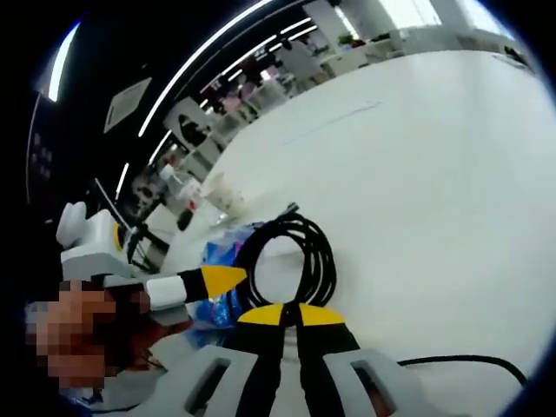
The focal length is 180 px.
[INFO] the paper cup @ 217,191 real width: 4.7 cm
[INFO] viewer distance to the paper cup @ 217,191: 31.2 cm
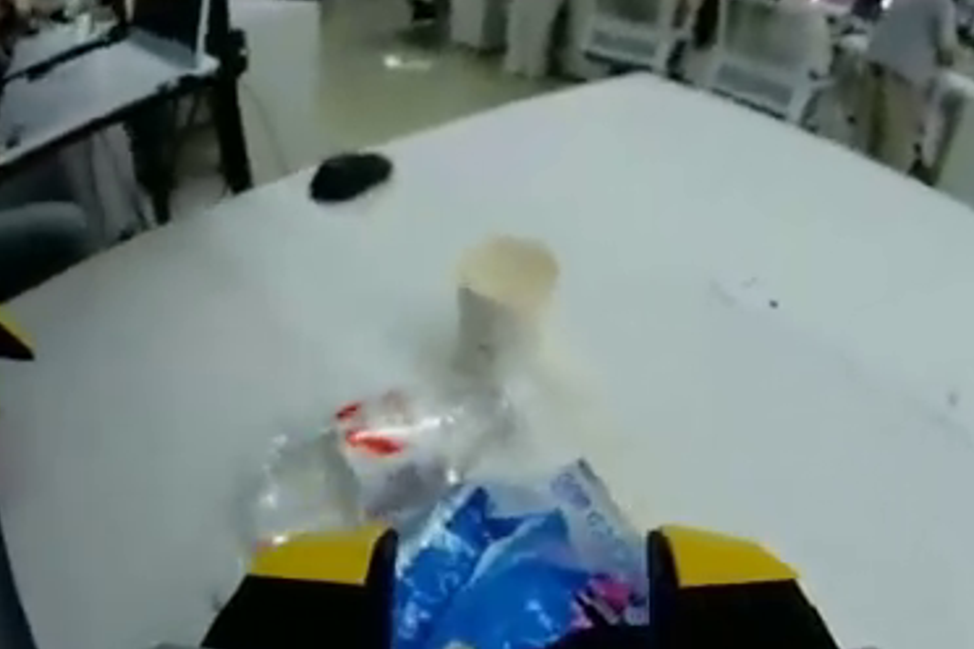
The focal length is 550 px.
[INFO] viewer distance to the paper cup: 34.1 cm
